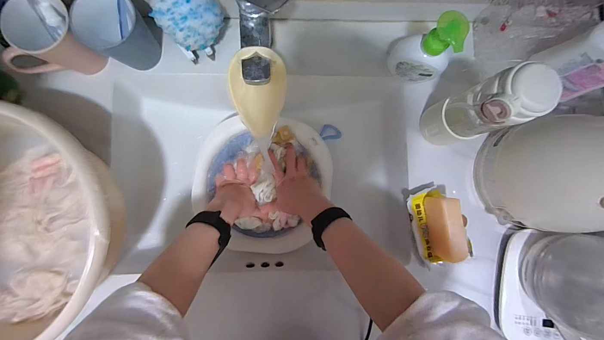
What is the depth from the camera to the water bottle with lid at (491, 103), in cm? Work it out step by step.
Edges: (421, 132), (560, 78)
Physical size parallel to the image plane ≈ 21.9 cm
Apparent size = sqrt((560 - 421)^2 + (132 - 78)^2) = 149 px
Focal length ≈ 270 px
Depth = focal length * physical size / apparent size = 270 * 21.9 / 149 = 39.7 cm
